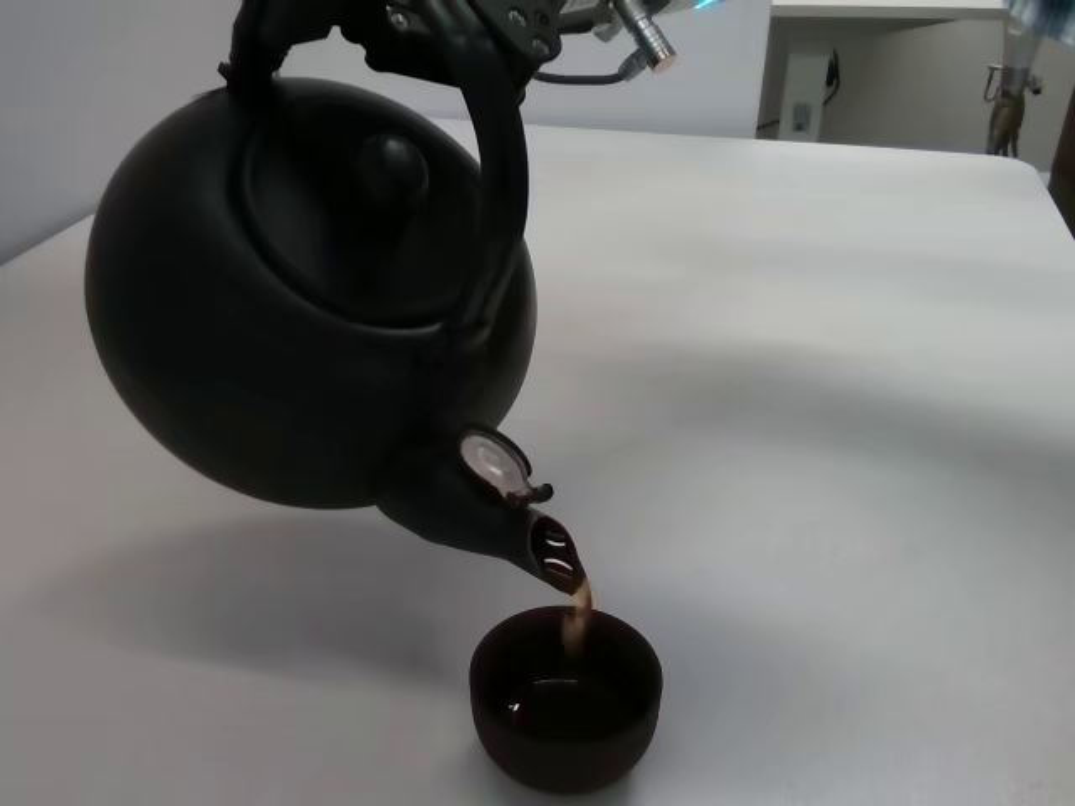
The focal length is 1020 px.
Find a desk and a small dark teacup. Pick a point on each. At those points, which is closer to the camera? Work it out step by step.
Desk: at (807, 286), depth ≈ 56.2 cm
Small dark teacup: at (565, 697), depth ≈ 29.6 cm
Compare the depths: 29.6 < 56.2
Closer: small dark teacup
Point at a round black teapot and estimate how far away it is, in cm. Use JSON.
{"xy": [309, 303], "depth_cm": 25.3}
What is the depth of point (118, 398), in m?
0.462
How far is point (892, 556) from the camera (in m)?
0.362
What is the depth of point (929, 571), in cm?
35.5
